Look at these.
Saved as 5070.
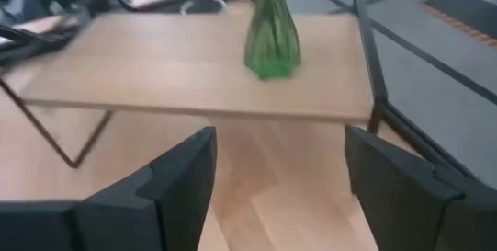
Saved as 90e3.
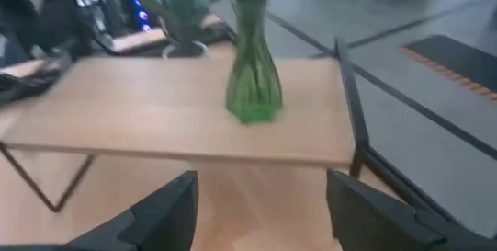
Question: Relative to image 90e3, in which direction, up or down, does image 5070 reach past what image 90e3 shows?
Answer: down

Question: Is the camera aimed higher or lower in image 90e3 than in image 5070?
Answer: higher

